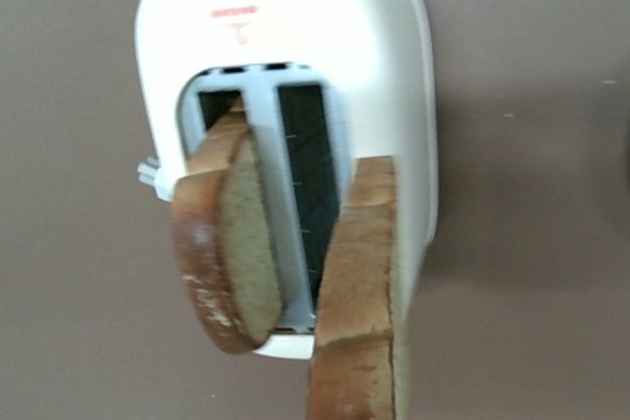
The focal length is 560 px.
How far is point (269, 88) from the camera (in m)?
0.273
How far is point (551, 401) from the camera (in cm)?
51.8
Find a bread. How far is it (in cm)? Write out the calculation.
Location: (224, 248)
Endpoints: (206, 137), (241, 352)
Size in the image = √((241 − 206)² + (352 − 137)²) = 218 px
Physical size ≈ 10.4 cm
Depth = focal length × physical size / size in the image = 560 × 10.4 / 218 = 26.7 cm
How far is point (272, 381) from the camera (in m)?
0.557
